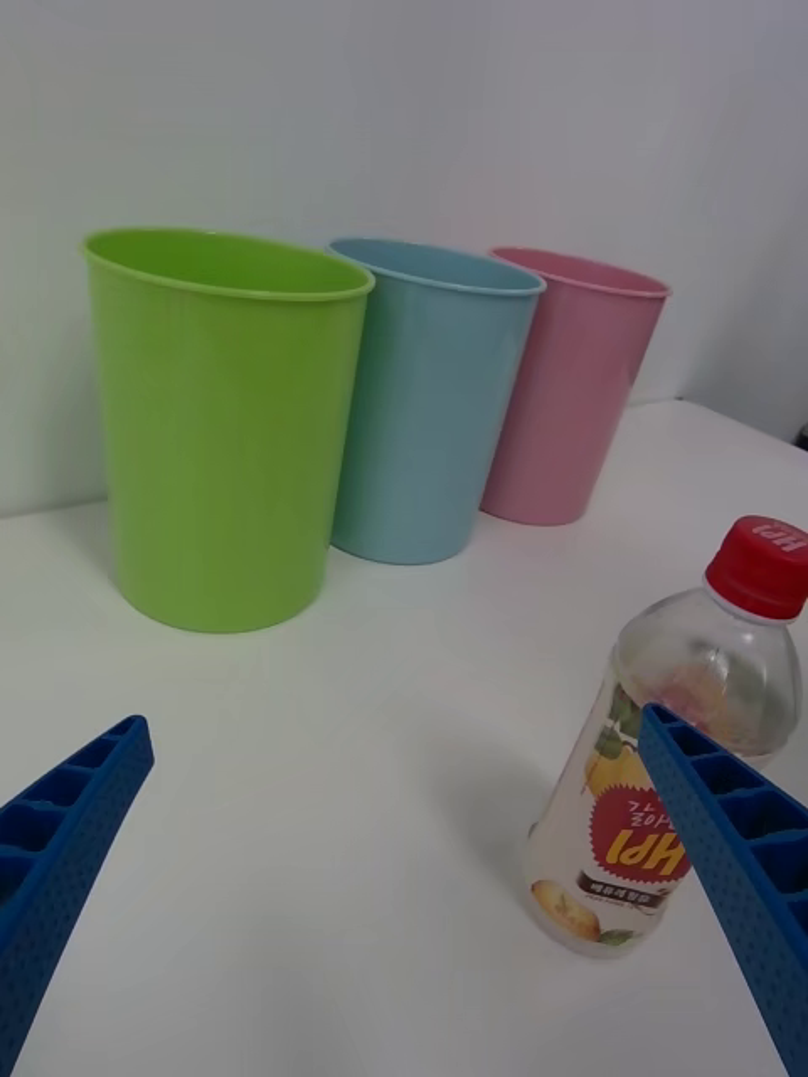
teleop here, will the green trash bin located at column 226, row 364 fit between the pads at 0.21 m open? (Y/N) Y
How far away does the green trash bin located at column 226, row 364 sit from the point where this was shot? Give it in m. 0.341 m
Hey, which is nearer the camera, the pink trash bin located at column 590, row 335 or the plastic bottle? the plastic bottle
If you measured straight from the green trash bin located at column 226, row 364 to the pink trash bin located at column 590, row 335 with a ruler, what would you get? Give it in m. 0.319 m
